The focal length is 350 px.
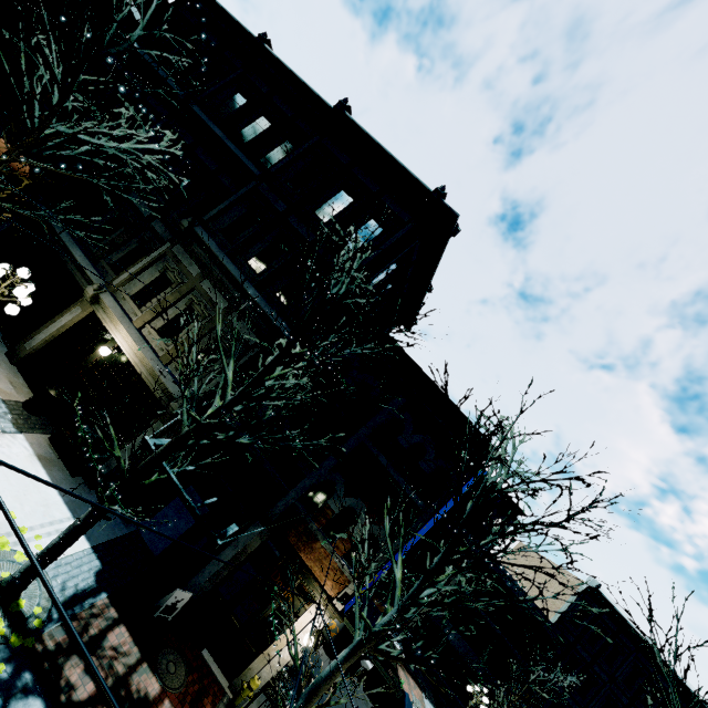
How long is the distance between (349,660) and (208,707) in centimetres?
459

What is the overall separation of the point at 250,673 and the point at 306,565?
3.00 m

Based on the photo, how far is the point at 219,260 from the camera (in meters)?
11.9

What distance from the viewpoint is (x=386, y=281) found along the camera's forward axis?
554 inches

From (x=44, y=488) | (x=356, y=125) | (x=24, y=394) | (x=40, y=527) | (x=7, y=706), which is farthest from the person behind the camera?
(x=356, y=125)

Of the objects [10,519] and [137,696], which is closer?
[10,519]

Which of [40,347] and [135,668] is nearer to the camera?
[135,668]

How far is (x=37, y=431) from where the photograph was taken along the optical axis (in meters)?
10.3

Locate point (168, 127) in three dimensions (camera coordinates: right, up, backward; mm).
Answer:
(-7287, 8897, -13922)

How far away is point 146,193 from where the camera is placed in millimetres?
13438

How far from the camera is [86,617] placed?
7.70 m

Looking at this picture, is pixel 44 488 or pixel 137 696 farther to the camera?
pixel 44 488

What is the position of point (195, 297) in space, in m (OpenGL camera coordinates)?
(-5.31, 1.91, -11.84)

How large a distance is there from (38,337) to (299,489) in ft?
32.6

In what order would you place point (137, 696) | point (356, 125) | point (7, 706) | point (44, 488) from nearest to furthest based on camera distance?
1. point (7, 706)
2. point (137, 696)
3. point (44, 488)
4. point (356, 125)

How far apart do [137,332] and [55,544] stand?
6.52 meters

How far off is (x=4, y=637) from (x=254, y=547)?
5.26 meters

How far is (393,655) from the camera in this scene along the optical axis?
22.3 feet

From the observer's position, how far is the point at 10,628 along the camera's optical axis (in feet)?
20.8

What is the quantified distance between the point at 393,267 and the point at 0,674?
13712 millimetres

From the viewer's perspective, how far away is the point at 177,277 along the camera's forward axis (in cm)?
1207

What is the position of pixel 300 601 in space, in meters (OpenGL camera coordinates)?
(-1.52, -7.02, -10.05)

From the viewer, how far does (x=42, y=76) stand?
14609mm
